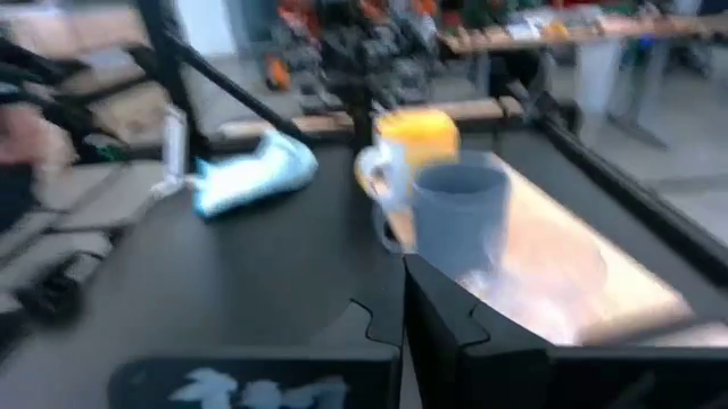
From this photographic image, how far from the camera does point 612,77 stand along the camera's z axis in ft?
9.091

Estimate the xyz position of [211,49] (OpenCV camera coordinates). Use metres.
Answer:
(-1.848, -1.862, 4.336)

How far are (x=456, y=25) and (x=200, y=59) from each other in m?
2.243

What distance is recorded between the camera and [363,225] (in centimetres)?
52.4

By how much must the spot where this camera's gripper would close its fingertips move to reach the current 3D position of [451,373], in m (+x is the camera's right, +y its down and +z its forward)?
(0.004, 0.011, -0.046)

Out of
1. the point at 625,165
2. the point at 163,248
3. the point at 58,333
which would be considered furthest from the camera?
the point at 625,165

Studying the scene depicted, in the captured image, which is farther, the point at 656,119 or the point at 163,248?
the point at 656,119

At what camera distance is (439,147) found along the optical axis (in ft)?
1.263

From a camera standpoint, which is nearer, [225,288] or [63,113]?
[225,288]

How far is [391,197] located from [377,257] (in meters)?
0.083

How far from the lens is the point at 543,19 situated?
2378mm

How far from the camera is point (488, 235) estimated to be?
320 millimetres

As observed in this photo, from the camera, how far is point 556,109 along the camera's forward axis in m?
0.764

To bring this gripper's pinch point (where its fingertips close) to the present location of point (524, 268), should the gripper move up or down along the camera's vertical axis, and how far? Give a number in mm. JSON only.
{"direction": "down", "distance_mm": 43}

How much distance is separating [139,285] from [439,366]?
1.597 feet

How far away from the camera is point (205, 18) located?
418.5cm

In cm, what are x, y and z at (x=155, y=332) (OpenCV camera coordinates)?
(-22.3, 13.5, 38.4)

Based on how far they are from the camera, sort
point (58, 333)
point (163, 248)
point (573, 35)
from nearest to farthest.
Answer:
point (58, 333) < point (163, 248) < point (573, 35)

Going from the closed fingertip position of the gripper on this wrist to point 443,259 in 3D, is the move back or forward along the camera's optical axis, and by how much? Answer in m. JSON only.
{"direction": "forward", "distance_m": 0.228}

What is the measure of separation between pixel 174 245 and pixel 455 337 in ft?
1.772

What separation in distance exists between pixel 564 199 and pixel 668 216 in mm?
122

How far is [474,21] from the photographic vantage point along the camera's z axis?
2.509 m

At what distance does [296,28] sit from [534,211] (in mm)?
2238

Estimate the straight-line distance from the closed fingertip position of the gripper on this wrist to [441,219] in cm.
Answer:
21.1

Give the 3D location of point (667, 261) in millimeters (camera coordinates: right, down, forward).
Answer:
(344, 65, 413)

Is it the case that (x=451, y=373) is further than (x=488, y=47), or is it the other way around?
(x=488, y=47)

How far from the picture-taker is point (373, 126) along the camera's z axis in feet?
2.494
